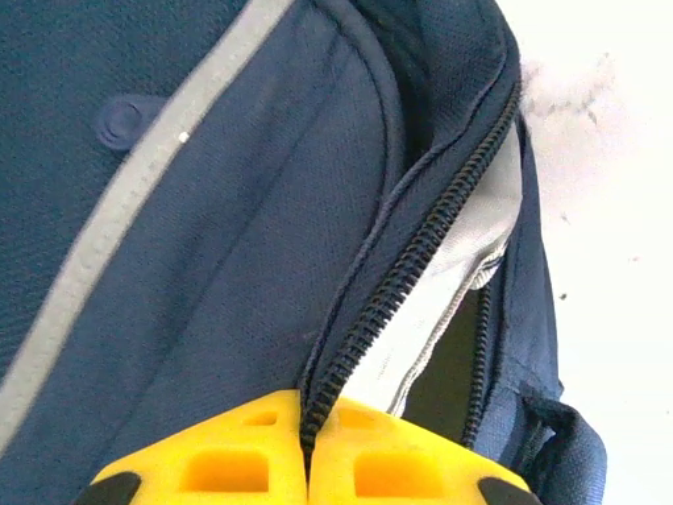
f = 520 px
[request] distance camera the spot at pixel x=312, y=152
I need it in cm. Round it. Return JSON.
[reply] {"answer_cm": 13}
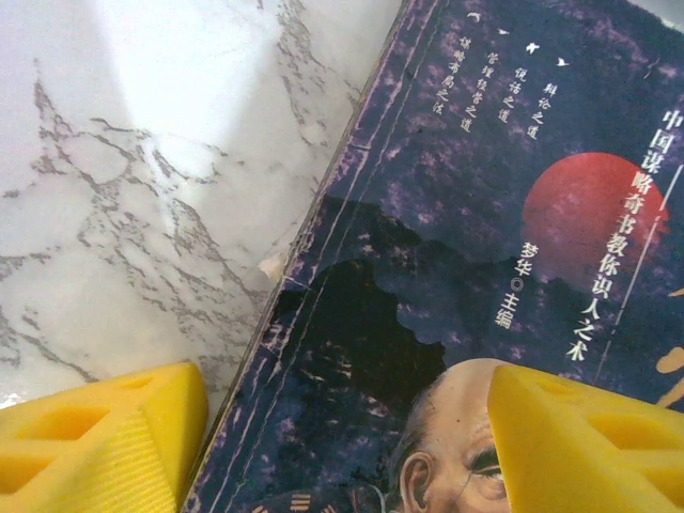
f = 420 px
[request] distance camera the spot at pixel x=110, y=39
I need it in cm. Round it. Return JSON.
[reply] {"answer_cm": 9}
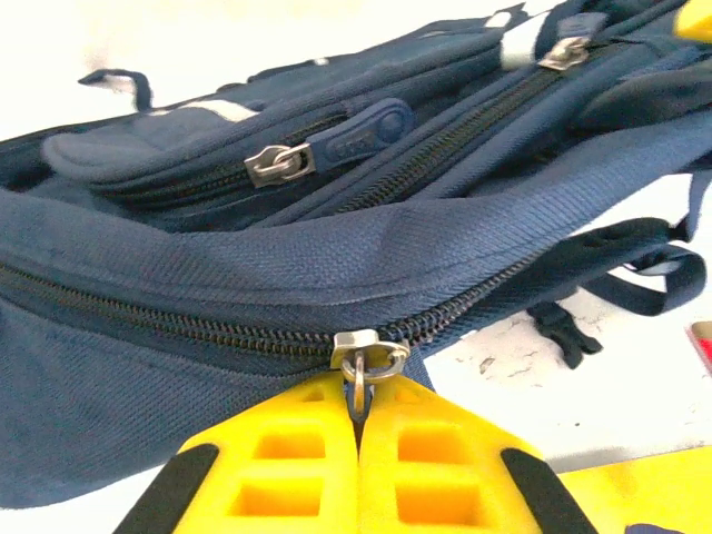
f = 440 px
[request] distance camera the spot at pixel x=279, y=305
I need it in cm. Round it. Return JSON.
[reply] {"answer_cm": 8}
